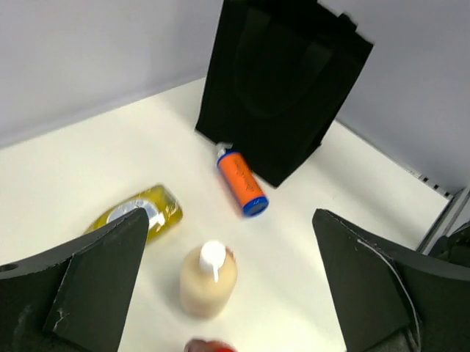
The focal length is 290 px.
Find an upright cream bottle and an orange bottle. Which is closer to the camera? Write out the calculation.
Upright cream bottle: at (208, 281), depth ≈ 35.5 cm
Orange bottle: at (241, 181), depth ≈ 55.8 cm
Depths: 35.5 < 55.8
Closer: upright cream bottle
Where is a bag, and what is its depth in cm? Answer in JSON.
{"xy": [282, 81], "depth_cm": 49.5}
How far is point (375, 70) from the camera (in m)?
0.75
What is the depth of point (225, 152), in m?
0.62
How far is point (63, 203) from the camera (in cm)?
52.8
